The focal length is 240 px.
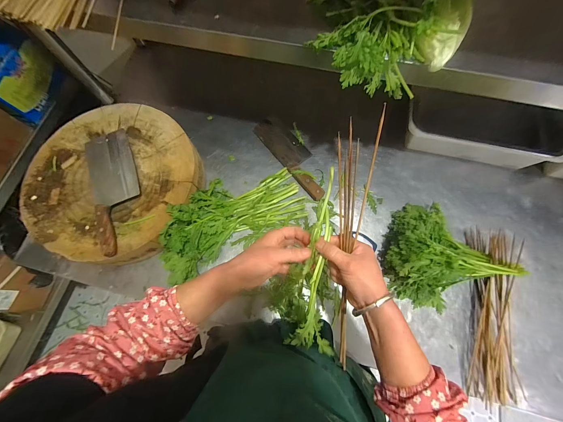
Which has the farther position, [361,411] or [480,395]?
[480,395]

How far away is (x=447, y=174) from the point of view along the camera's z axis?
2.137ft

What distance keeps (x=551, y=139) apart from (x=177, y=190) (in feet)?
2.927

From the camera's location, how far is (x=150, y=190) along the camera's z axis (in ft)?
1.927

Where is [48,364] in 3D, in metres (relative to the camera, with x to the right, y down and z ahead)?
(-0.248, 0.163, 0.260)

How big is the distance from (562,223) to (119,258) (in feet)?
3.456

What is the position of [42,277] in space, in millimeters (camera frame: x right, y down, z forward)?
(-846, 236, 866)

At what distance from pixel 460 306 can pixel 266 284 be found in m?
0.443

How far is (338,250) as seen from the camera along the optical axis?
350mm

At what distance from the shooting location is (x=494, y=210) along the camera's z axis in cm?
62.8

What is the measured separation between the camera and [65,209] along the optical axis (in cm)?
57.6

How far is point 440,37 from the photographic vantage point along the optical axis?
0.370 metres

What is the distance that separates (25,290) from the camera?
1.043m

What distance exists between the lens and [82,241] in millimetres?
547

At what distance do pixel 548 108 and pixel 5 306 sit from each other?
1.936 metres

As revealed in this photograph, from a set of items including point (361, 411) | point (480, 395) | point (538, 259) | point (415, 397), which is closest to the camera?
point (415, 397)

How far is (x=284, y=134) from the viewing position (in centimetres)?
70.5

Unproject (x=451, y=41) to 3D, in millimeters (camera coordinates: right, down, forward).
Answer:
(257, -256, 371)

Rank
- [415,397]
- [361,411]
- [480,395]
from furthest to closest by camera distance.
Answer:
[480,395] → [361,411] → [415,397]

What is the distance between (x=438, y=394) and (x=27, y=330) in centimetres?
159.8

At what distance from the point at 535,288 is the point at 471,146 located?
362 mm

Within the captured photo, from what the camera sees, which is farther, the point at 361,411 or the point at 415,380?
the point at 361,411

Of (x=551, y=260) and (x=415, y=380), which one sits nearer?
(x=415, y=380)
